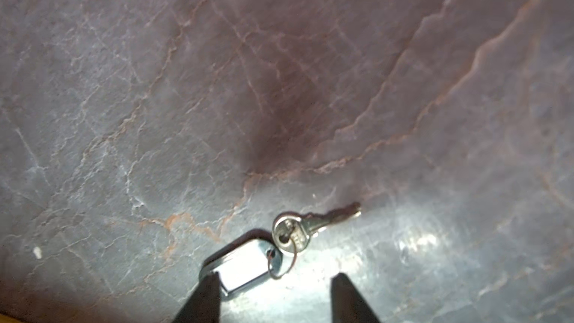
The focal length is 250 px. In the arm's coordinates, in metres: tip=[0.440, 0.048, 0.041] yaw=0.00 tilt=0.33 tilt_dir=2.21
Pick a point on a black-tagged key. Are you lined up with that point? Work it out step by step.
Black-tagged key: pixel (282, 237)
Going straight down, the gripper lands at: (284, 247)
Error right in the picture ≈ -0.001 m
Error up in the picture ≈ 0.005 m
Picture right, in the arm's axes = (cos(yaw), sin(yaw)) = (cos(0.00), sin(0.00)) = (1.000, 0.000)
Picture up, in the arm's axes = (-sin(yaw), cos(yaw)) = (0.000, 1.000)
Move = error right × picture right + error up × picture up = -0.001 × (1.000, 0.000) + 0.005 × (0.000, 1.000) = (-0.001, 0.005) m
New position = tip + move = (0.440, 0.048) + (-0.001, 0.005) = (0.439, 0.053) m
Distance to move = √((-0.001)² + 0.005²) = 0.005 m
Lined up (within 0.02 m)? 0.005 < 0.02, so yes
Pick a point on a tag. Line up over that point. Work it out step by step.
Tag: pixel (243, 272)
Going straight down, the gripper lands at: (284, 247)
Error right in the picture ≈ -0.020 m
Error up in the picture ≈ -0.014 m
Picture right, in the arm's axes = (cos(yaw), sin(yaw)) = (cos(0.00), sin(0.00)) = (1.000, 0.000)
Picture up, in the arm's axes = (-sin(yaw), cos(yaw)) = (0.000, 1.000)
Move = error right × picture right + error up × picture up = -0.020 × (1.000, 0.000) + (-0.014) × (0.000, 1.000) = (-0.020, -0.014) m
New position = tip + move = (0.440, 0.048) + (-0.020, -0.014) = (0.420, 0.034) m
Distance to move = √((-0.020)² + (-0.014)²) = 0.024 m
Lined up before moving (within 0.02 m)? 0.024 ≥ 0.02, so no
